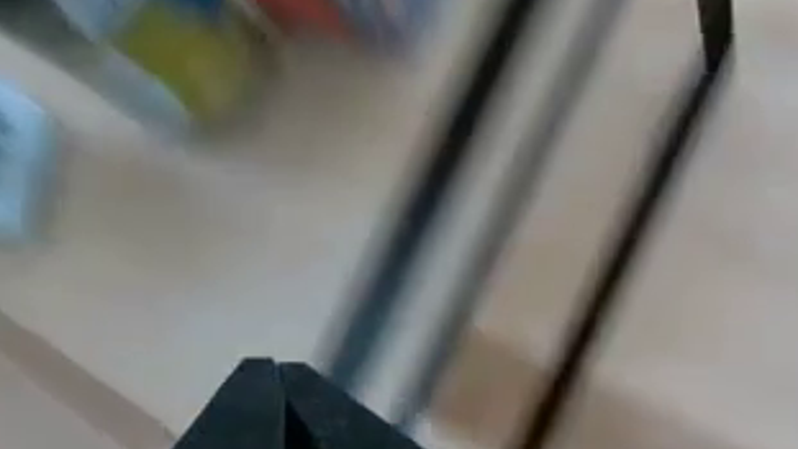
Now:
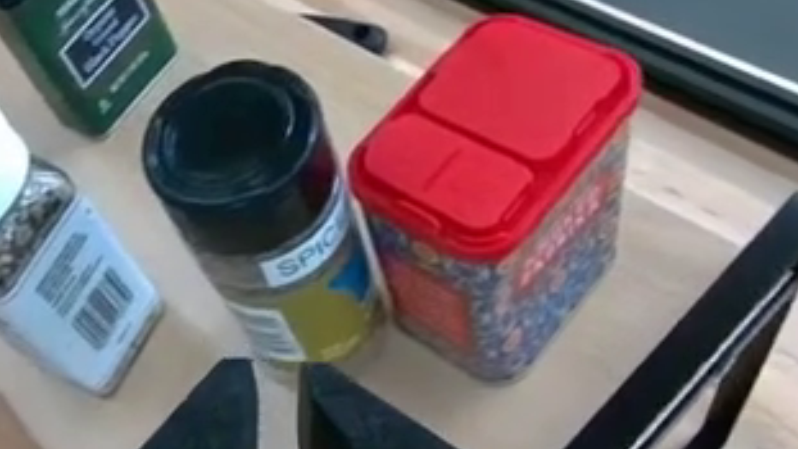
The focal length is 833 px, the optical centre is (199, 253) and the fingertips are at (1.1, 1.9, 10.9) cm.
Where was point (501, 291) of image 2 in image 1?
out of view
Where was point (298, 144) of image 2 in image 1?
out of view
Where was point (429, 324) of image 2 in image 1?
[313, 21]
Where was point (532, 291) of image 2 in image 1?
out of view
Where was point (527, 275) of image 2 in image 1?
out of view
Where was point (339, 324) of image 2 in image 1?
[209, 59]
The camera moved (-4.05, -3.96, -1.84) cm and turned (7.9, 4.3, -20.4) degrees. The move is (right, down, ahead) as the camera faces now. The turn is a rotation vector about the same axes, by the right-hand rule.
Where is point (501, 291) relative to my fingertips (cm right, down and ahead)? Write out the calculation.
In image 1: out of view, so can't triangulate
Depth ≈ 20.1 cm
Right of the camera = (x − centre x) × depth / focal length = (501 − 199) × 20.1 / 833 = 7.3 cm
Down from the camera = (y − centre y) × depth / focal length = (291 − 253) × 20.1 / 833 = 0.9 cm
Offset = (right, down, depth) − fingertips = (7.3, 0.9, 20.1) − (1.1, 1.9, 10.9) = (6.2, -1.0, 9.2) cm
Between the fingers? no
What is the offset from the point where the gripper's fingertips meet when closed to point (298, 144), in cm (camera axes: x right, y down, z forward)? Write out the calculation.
In image 1: out of view, so can't triangulate
Depth ≈ 18.6 cm
Right of the camera = (x − centre x) × depth / focal length = (298 − 199) × 18.6 / 833 = 2.2 cm
Down from the camera = (y − centre y) × depth / focal length = (144 − 253) × 18.6 / 833 = -2.4 cm
Offset = (right, down, depth) − fingertips = (2.2, -2.4, 18.6) − (1.1, 1.9, 10.9) = (1.1, -4.3, 7.7) cm
Between the fingers? no
